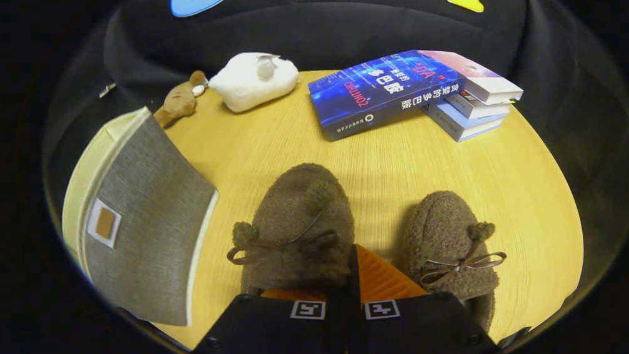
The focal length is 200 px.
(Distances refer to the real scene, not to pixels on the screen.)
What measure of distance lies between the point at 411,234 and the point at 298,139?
0.794 feet

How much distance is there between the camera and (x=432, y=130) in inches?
11.77

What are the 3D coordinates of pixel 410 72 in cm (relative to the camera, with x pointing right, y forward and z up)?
(16.5, 29.0, 21.5)

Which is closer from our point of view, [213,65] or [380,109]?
[380,109]

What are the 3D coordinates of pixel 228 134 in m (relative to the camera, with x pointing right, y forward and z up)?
(-0.173, 0.373, 0.092)

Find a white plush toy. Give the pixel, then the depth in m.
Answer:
[253, 79], 0.344 m

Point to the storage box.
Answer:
(140, 233)

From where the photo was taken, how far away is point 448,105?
28.4 centimetres

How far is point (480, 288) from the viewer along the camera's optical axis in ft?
0.280

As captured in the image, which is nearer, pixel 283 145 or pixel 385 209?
pixel 385 209

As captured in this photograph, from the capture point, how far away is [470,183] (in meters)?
0.226

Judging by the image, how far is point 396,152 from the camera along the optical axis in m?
0.282

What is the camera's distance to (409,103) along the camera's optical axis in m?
0.279

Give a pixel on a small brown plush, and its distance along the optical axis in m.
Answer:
[180,98], 0.434 m

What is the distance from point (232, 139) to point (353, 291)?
35.7 cm

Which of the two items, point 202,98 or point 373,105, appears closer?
point 373,105

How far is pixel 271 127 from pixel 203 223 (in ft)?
0.740

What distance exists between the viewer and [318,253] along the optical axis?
0.113 meters

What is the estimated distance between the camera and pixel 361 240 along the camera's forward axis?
0.216 metres

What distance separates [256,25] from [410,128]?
22.23 inches

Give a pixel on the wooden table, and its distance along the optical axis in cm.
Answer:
(390,164), 27.1 cm
